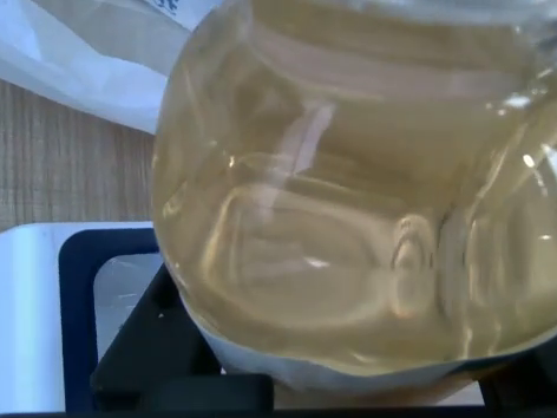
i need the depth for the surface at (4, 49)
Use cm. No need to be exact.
15 cm
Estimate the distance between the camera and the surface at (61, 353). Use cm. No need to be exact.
15 cm
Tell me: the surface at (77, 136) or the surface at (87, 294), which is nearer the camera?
the surface at (87, 294)
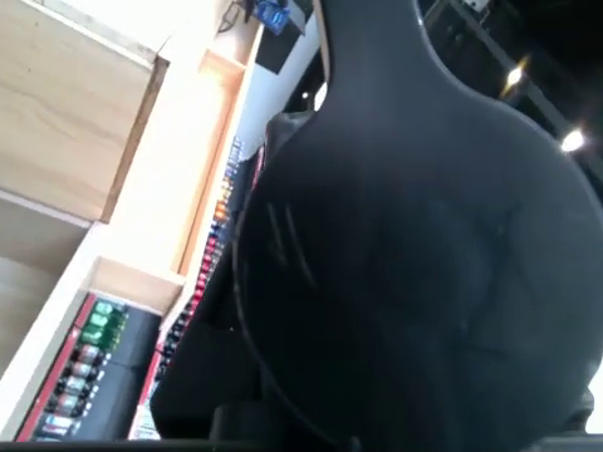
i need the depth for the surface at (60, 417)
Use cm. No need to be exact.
211 cm
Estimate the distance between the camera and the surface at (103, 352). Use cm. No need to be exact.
246 cm
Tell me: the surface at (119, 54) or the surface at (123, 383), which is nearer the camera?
the surface at (119, 54)
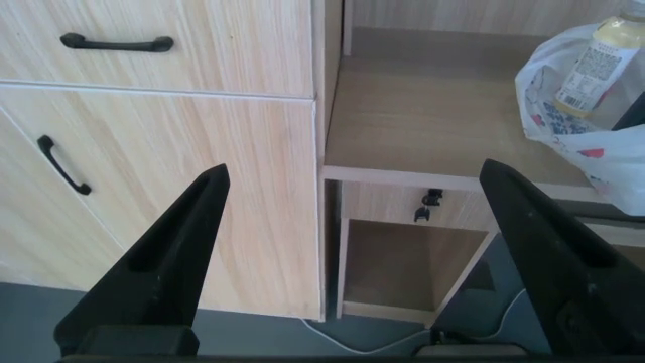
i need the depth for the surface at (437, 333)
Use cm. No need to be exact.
106 cm
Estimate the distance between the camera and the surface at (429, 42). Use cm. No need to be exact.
75 cm
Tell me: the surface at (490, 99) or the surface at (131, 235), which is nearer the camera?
the surface at (490, 99)
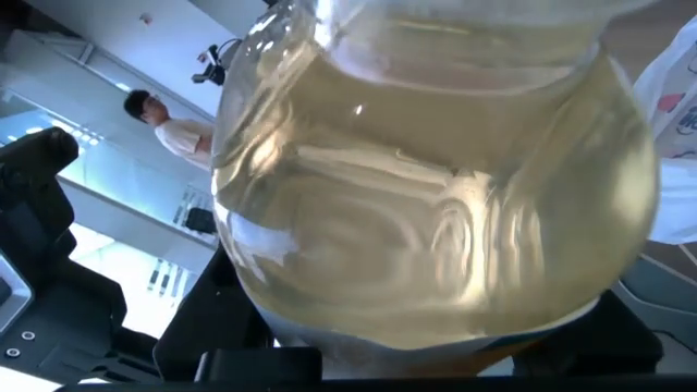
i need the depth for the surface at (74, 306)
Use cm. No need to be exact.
27 cm
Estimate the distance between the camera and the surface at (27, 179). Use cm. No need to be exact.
23 cm
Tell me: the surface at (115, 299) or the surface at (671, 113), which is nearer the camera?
the surface at (115, 299)
